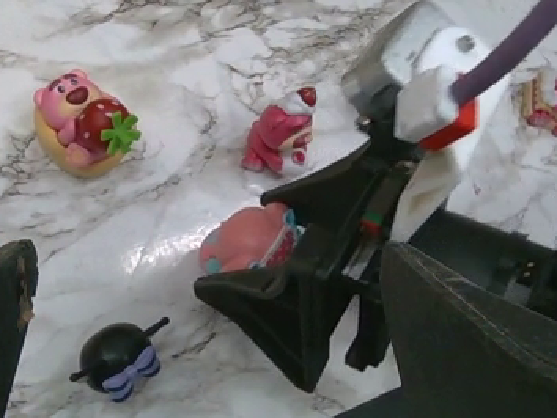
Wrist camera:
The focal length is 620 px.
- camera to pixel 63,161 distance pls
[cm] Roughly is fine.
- 36 centimetres
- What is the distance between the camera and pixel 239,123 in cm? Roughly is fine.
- 43 centimetres
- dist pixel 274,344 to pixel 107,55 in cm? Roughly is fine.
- 23 centimetres
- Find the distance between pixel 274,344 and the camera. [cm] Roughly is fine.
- 30 centimetres
